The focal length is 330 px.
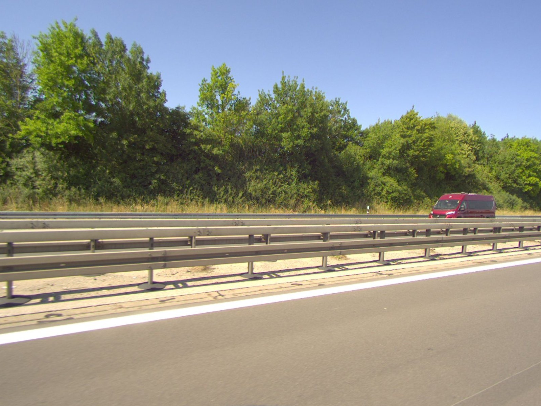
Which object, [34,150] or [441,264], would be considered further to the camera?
[34,150]

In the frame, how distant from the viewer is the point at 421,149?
38.1 m

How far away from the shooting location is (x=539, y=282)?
705 centimetres

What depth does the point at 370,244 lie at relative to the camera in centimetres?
830

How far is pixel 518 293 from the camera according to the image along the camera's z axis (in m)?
5.98

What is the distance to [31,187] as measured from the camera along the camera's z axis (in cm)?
1929

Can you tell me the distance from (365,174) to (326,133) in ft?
20.7

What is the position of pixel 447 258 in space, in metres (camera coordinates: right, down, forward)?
(5.14, 1.54, 9.83)

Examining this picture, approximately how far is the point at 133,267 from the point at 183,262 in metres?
0.83

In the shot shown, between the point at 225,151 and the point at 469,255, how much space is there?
21471 millimetres

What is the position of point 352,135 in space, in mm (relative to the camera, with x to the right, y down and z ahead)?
(9545, -7551, 39079)

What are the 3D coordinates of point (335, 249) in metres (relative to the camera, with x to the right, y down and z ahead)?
(1.48, 1.02, 7.64)

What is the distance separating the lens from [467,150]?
55.8 meters

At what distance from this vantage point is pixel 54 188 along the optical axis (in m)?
19.9

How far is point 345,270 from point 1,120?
23.5m

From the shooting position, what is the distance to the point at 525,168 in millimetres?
55533

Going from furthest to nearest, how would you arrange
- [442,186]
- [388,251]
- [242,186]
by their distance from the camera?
[442,186] → [242,186] → [388,251]

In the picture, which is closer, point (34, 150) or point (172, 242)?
point (172, 242)

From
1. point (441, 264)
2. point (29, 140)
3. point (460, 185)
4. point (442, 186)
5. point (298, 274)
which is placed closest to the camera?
point (298, 274)

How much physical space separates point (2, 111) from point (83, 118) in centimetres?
569

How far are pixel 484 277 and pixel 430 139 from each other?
3969 cm

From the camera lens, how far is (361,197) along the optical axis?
114ft

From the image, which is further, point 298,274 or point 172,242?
point 172,242
